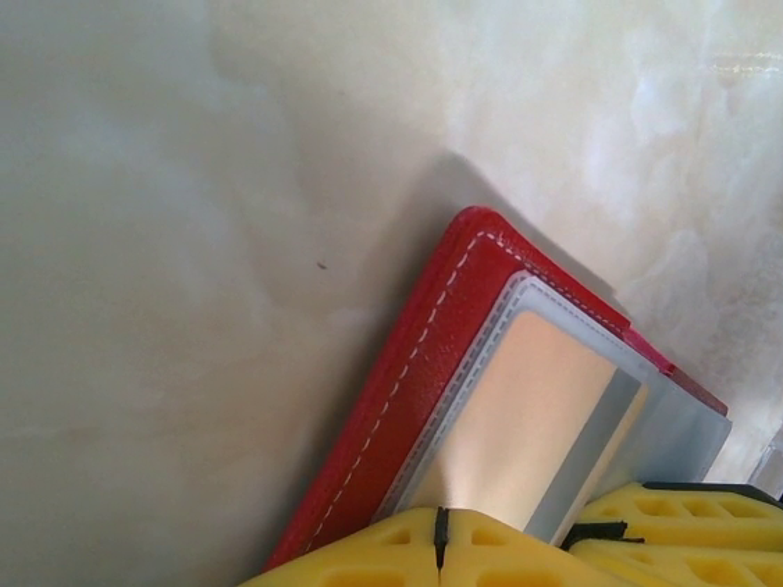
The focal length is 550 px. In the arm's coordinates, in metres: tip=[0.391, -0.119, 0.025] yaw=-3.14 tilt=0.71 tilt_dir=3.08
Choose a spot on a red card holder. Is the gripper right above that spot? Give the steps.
Red card holder: pixel (480, 251)
Going straight down, the gripper lands at: (401, 501)
Error right in the image ~ 0.009 m
Error up in the image ~ 0.048 m
Image right, in the arm's axes = (cos(yaw), sin(yaw)) = (cos(-3.14), sin(-3.14)) = (-1.000, -0.002)
Image up, in the arm's axes = (-sin(yaw), cos(yaw)) = (0.002, -1.000)
Move = error right * image right + error up * image up = 0.009 * (-1.000, -0.002) + 0.048 * (0.002, -1.000) = (-0.009, -0.048) m
Goal = tip + move = (0.391, -0.119) + (-0.009, -0.048) = (0.382, -0.167) m
Length of the move = sqrt((-0.009)**2 + (-0.048)**2) = 0.049 m
Lined up (within 0.02 m)? 0.049 >= 0.02, so no
